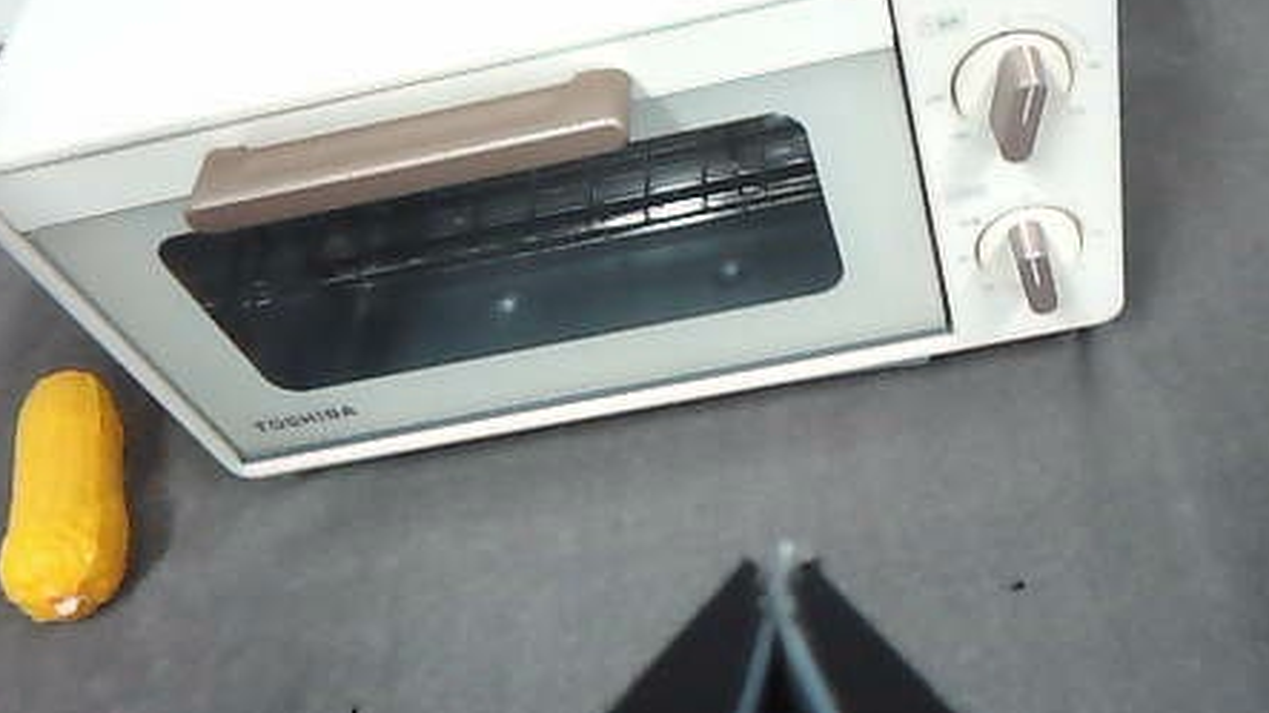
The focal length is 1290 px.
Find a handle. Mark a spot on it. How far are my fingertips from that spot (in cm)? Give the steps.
Where the fingertips would meet: pixel (786, 588), depth ~ 13.4 cm
Handle: pixel (565, 121), depth ~ 36.4 cm
Ahead = object depth - fingertip depth = 36.4 - 13.4 = 23.0 cm
Right of the fingertips ~ -6.3 cm
Down from the fingertips ~ -8.8 cm
Total distance = sqrt(ahead**2 + right**2 + down**2) = sqrt(23.0**2 + (-6.3)**2 + (-8.8)**2) = 25.4 cm
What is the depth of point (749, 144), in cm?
40.9
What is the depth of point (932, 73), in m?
0.385
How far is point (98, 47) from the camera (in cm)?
41.7
